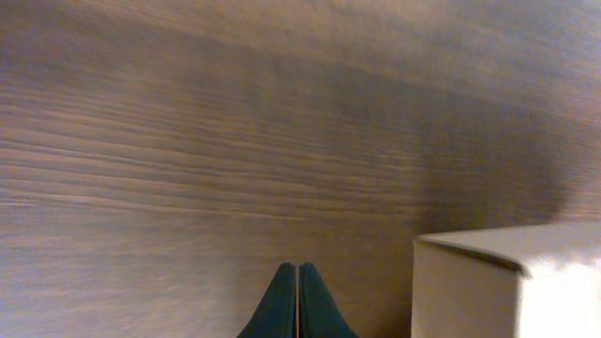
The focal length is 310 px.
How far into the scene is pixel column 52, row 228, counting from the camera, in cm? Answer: 15.7
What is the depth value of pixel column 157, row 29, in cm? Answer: 17.2
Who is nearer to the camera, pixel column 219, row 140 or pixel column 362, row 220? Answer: pixel column 219, row 140
